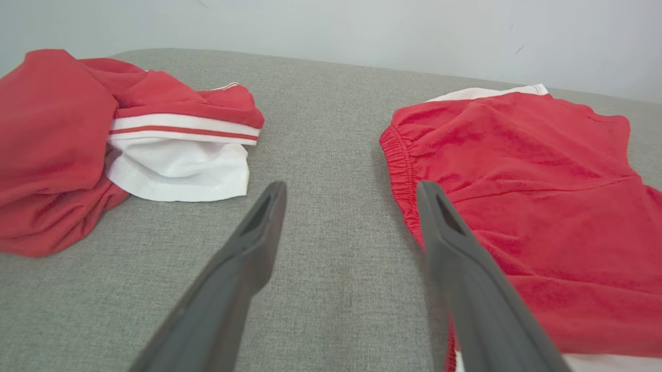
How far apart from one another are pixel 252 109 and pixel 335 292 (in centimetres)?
14.3

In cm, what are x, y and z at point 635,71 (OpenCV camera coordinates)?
(57.6, -21.4, 56.4)

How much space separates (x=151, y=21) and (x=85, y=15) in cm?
10.9

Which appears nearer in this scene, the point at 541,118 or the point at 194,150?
the point at 194,150

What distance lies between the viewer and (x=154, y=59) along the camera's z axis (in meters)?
0.42

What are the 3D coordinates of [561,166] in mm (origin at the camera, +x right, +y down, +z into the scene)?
(202, -16, 277)

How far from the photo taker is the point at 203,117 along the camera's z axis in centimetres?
22.9

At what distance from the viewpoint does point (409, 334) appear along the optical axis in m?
0.19

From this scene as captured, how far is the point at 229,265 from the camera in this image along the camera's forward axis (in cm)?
7.4

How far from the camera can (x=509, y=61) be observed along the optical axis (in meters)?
0.56

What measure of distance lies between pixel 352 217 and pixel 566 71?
59.2 centimetres

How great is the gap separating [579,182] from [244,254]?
0.30 metres

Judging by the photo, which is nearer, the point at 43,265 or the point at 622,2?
the point at 43,265

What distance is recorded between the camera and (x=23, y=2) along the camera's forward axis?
1.702 ft

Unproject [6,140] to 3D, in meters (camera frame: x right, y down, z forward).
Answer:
(-0.175, -0.024, 0.178)

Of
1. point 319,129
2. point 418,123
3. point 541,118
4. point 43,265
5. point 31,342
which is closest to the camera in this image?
point 31,342

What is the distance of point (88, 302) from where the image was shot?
0.628 feet

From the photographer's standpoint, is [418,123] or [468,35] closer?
[418,123]

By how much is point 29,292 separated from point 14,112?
0.10 m

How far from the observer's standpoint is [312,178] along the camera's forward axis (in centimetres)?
25.4

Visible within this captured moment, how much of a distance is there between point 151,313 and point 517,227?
0.23 metres

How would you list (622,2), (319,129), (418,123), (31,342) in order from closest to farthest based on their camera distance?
(31,342)
(418,123)
(319,129)
(622,2)

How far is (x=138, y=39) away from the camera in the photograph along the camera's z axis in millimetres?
561
